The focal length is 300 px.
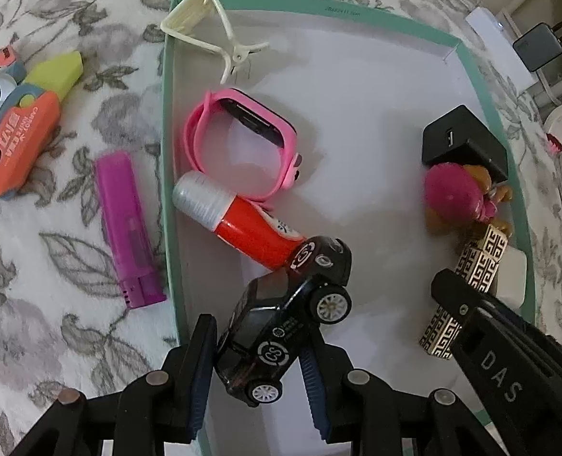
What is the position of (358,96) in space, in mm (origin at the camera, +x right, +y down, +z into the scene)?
(52, -86, 176)

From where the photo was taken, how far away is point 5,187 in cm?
10.7

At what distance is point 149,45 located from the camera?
6.15 inches

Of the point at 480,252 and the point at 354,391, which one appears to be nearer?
the point at 354,391

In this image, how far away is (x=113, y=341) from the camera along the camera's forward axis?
12.5 cm

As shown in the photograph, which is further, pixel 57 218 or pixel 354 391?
pixel 57 218

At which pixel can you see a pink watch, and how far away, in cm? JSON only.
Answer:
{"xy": [241, 144], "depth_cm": 15.3}

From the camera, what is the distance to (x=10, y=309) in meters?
0.111

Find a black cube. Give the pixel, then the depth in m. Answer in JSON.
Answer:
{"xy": [464, 141], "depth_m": 0.140}

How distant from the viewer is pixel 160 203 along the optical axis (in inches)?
5.59

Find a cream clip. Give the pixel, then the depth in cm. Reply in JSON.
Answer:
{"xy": [207, 29], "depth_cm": 16.0}

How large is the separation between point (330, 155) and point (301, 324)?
10.0cm

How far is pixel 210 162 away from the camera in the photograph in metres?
0.147

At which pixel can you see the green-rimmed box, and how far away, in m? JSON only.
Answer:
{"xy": [166, 187], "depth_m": 0.118}

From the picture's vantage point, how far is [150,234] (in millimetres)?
138

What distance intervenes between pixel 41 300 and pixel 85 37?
18.5cm

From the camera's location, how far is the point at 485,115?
18.5 centimetres

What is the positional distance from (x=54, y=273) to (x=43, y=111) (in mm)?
94

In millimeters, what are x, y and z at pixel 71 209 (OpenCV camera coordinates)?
(-113, -12, 131)

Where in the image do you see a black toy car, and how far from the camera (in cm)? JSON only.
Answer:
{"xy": [286, 319], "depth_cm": 10.0}

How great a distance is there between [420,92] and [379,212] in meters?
0.112

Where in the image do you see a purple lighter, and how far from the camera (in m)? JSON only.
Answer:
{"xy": [130, 230], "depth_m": 0.129}

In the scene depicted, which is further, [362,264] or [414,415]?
[362,264]
